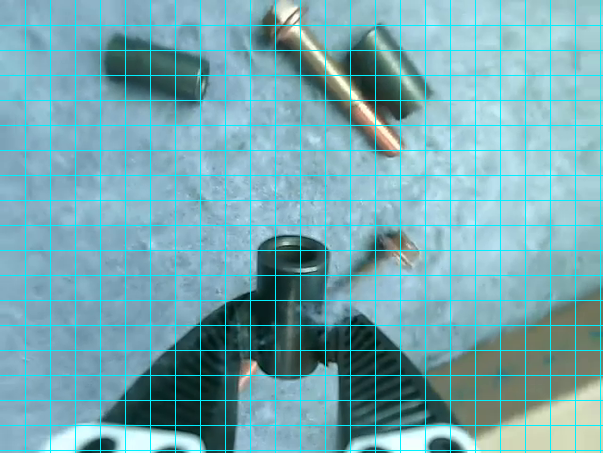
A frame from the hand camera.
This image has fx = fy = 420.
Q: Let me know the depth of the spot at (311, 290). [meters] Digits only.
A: 0.109
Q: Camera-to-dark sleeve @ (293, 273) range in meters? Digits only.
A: 0.105
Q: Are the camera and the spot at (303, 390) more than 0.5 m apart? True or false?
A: False
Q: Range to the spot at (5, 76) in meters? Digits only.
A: 0.168
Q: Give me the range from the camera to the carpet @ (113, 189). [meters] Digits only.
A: 0.184
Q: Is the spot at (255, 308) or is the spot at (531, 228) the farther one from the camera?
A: spot at (531, 228)
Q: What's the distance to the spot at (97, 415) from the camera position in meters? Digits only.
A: 0.215
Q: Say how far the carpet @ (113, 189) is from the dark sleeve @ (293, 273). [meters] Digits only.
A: 0.117
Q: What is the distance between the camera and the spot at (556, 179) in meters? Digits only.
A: 0.195
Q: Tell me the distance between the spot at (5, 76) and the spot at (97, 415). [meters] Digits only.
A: 0.162
